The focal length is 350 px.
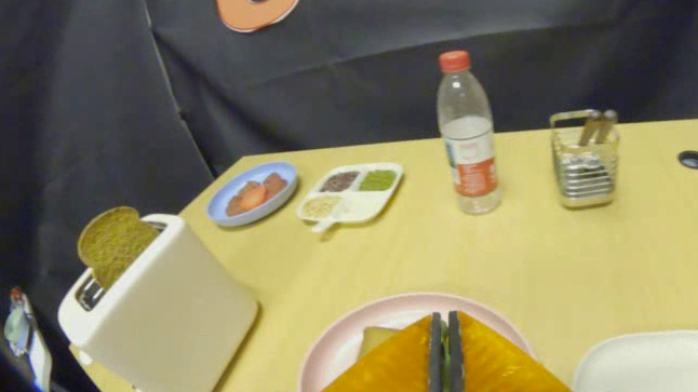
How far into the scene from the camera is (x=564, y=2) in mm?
498

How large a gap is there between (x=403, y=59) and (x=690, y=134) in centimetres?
64.0

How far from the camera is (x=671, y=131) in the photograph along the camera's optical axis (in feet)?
1.357

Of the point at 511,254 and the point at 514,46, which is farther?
the point at 514,46

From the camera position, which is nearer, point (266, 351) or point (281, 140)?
point (266, 351)

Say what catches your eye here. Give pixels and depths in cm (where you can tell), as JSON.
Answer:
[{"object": "toaster", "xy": [160, 313]}, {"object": "clear plastic water bottle", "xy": [468, 136]}, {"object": "empty white tray", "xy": [661, 384], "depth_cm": 15.0}, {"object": "slice", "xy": [113, 244]}, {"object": "blue plate", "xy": [253, 193], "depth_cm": 67.2}, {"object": "wooden table", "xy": [645, 265], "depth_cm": 26.0}]

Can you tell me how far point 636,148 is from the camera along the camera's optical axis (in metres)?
0.420

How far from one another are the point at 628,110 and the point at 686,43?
9.73 inches

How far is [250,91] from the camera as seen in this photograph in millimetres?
937

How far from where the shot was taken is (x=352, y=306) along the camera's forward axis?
386 millimetres

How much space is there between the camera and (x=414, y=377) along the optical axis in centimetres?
9.5

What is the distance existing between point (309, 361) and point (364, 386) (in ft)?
0.777

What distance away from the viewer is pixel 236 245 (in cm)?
58.5

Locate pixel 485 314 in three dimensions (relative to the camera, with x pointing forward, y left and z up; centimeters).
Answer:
(27.9, -11.3, -12.6)

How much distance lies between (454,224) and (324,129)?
574mm

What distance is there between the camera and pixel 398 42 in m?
0.710

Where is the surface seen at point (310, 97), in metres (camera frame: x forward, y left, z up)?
(0.881, 0.112, 0.287)

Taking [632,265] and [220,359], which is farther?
[220,359]
